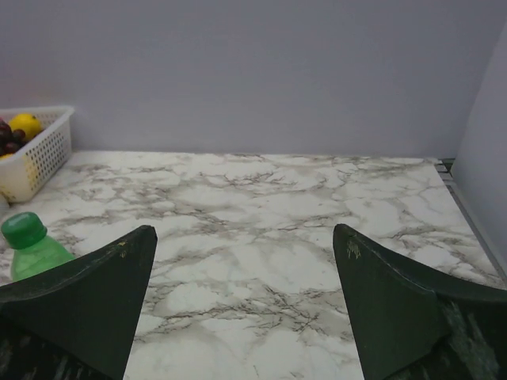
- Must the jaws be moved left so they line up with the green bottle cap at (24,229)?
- Yep.
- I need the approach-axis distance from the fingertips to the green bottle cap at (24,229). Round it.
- Around 3 in.
